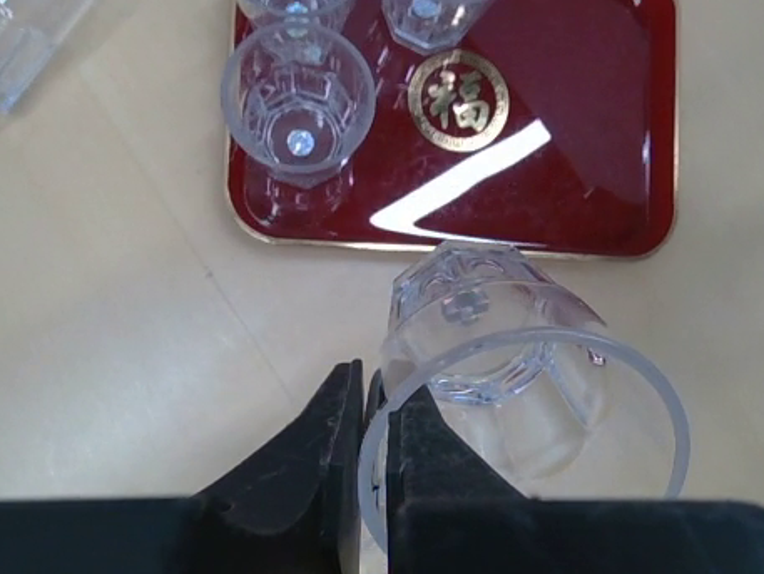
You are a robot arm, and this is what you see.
the gold emblem measured width - 0.056 m
the gold emblem distance from viewpoint - 0.356 m
the gold emblem at 458,92 / the red tray at 570,54 distance - 0.070 m
viewer distance to the red tray - 0.367 m
